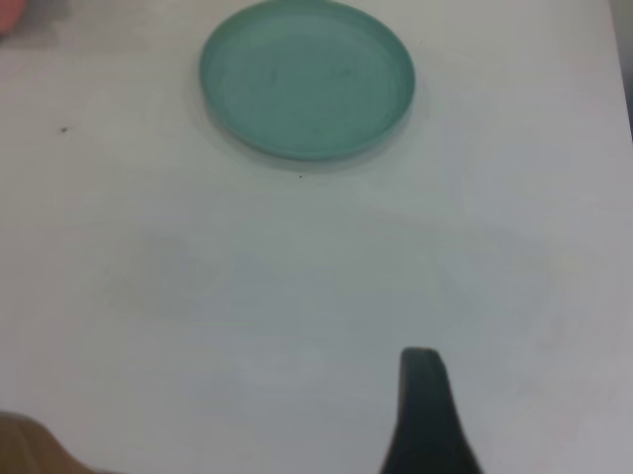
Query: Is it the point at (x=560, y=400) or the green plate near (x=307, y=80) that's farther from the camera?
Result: the green plate near (x=307, y=80)
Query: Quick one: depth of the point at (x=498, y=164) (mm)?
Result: approximately 552 mm
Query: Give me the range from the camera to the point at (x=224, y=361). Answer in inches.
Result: approximately 17.2 in
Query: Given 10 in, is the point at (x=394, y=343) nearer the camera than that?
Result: nope
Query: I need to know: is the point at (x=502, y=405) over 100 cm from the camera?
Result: nope
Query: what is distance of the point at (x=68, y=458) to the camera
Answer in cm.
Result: approximately 39.7 cm
